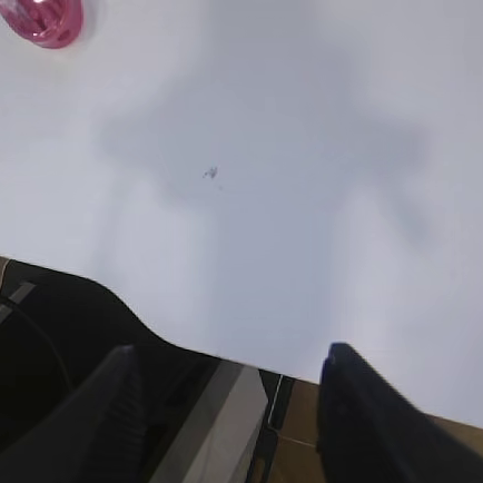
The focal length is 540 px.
Please state the horizontal and vertical adjustment that aligns the gripper's axis with the pink sharpener near (x=41, y=19). (Unit: centimeters)
left: 8.9, up: 6.2

Does the TCP fall short of the pink sharpener near (x=41, y=19) after 40 centimetres along its heading? True or false?
False

